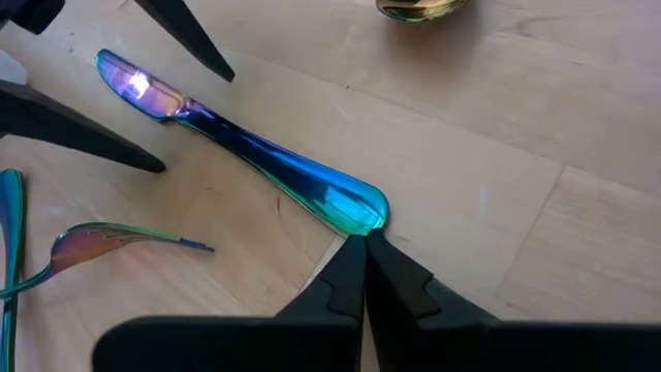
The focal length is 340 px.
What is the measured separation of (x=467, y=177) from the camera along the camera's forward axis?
0.113 meters

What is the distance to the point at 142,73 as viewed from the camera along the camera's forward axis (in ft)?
0.622

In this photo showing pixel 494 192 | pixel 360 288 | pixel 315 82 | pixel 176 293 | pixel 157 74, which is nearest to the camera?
pixel 360 288

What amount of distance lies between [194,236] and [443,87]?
0.381 ft

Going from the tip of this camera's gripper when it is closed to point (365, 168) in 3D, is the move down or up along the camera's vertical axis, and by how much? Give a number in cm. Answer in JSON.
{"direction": "up", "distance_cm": 2.5}

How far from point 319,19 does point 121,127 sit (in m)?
0.122

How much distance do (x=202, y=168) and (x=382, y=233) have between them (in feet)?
0.296

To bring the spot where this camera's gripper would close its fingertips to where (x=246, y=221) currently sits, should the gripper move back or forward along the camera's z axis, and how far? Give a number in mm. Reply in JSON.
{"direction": "forward", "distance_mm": 24}

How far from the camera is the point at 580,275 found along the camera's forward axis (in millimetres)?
92

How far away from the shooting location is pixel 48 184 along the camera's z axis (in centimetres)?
18.2

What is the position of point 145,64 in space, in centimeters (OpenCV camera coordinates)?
(-11.2, -7.4, 20.1)

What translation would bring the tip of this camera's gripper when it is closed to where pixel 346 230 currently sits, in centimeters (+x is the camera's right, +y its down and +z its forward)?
(-0.5, -0.4, 0.6)

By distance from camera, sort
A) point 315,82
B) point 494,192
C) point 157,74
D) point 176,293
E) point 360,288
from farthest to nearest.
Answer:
point 157,74, point 315,82, point 176,293, point 494,192, point 360,288

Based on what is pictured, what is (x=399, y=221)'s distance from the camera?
0.114 metres

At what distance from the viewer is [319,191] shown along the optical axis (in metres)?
0.123

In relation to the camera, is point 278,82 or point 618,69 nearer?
point 618,69

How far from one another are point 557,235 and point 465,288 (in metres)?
0.031

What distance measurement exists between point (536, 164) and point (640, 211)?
2.9 centimetres

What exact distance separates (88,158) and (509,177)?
0.204 meters

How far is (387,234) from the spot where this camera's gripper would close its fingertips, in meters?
0.010

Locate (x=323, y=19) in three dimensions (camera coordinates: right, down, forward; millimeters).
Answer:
(-4, -84, 168)

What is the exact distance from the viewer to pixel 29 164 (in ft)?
0.641

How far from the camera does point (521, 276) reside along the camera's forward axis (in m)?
0.096

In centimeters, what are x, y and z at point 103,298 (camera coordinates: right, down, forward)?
(-9.5, 4.6, 13.9)

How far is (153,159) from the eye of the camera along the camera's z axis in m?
0.155

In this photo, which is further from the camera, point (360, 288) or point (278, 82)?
point (278, 82)

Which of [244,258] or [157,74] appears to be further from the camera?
[157,74]
